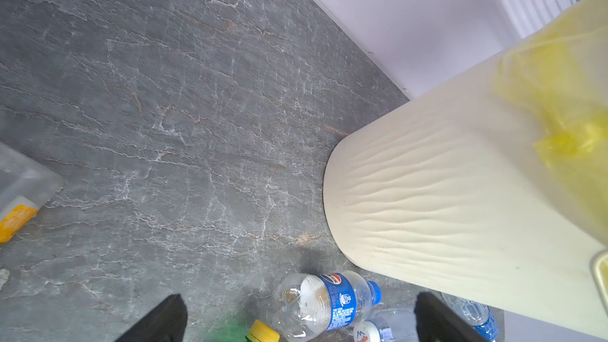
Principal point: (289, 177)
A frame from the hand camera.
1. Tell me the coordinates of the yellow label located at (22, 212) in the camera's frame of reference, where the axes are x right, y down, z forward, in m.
(-0.185, 0.022, 0.156)
